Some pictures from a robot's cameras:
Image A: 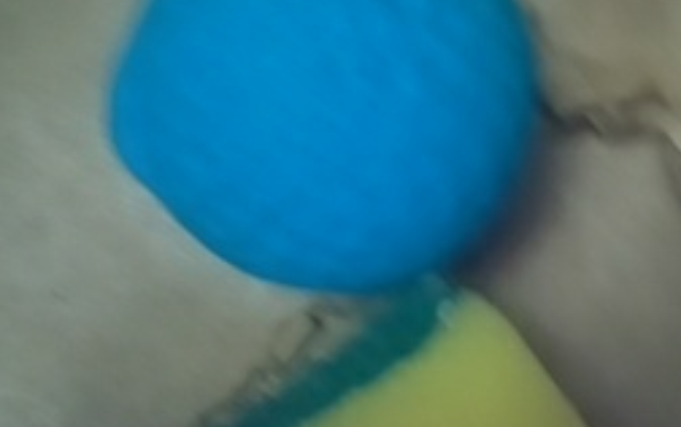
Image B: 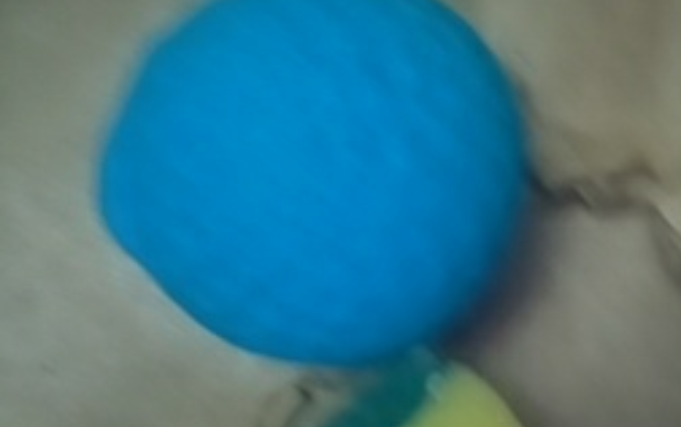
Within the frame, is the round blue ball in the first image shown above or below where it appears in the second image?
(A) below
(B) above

(B) above

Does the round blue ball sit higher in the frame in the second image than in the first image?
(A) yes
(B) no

(B) no

